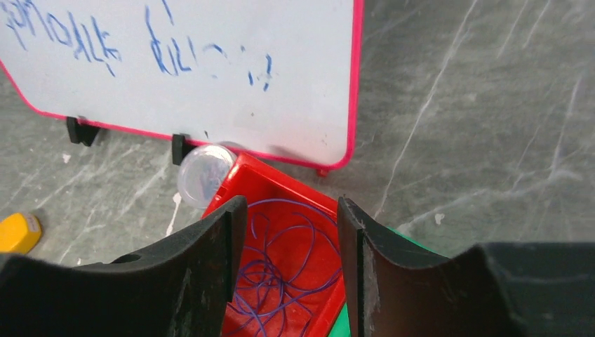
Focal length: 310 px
Prompt: depth from camera for pixel column 385, row 196
[inches] Answer in JSON.
Response: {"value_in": 11.1}

Prompt: depth from camera for pixel column 15, row 107
[inches] Answer in JSON.
Response: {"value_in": 16.9}

Prompt: depth from camera for pixel column 120, row 220
[inches] Answer in JSON.
Response: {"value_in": 13.3}

